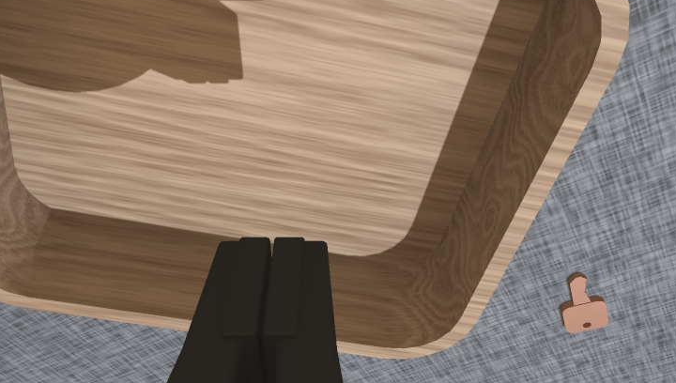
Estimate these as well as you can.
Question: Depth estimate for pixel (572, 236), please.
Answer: ~0.25 metres

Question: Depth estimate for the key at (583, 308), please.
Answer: ~0.27 metres

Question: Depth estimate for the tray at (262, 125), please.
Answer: ~0.21 metres

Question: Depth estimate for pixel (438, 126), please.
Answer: ~0.21 metres

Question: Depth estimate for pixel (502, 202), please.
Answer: ~0.19 metres

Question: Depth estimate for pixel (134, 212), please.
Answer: ~0.24 metres

